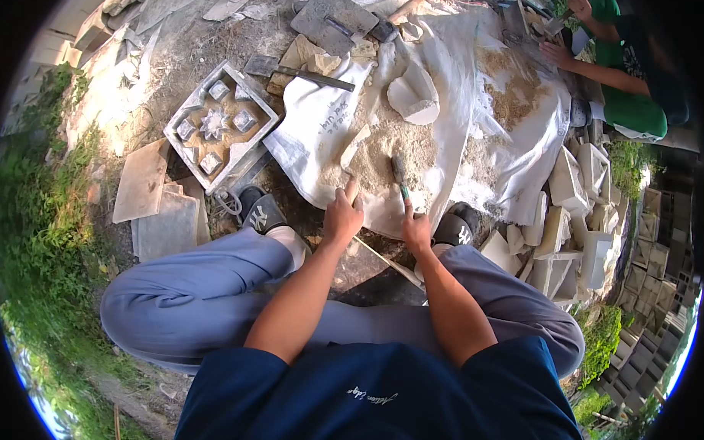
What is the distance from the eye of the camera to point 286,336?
297 millimetres

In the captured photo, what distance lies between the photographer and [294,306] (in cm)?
33.0

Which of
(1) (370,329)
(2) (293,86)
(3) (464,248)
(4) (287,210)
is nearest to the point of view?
(1) (370,329)

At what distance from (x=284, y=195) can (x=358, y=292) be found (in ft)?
1.027

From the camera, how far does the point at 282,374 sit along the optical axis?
0.221m

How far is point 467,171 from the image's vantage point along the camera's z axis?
0.608 meters

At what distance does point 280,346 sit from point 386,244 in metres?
0.412

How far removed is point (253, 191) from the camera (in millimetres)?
553

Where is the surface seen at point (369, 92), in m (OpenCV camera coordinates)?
(0.048, -0.340, 0.562)

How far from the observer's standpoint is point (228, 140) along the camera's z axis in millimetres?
464

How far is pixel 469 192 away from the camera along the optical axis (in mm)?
615

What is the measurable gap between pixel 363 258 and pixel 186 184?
54.1 cm

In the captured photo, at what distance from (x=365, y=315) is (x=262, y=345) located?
25.0 cm

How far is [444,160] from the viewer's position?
601 mm

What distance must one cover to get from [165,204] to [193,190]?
0.327 ft

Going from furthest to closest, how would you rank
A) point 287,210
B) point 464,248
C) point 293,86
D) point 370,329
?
point 287,210, point 464,248, point 293,86, point 370,329

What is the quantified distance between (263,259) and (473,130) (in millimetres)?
650

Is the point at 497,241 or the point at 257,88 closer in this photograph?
the point at 257,88

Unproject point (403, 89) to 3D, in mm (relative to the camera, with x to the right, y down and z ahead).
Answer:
(132, -337, 531)

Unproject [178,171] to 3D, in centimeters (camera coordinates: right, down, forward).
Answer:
(-52.7, -15.1, 56.3)

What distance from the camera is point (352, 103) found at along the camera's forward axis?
553mm

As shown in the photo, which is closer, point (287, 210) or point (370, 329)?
point (370, 329)

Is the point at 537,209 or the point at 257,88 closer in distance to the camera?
the point at 257,88
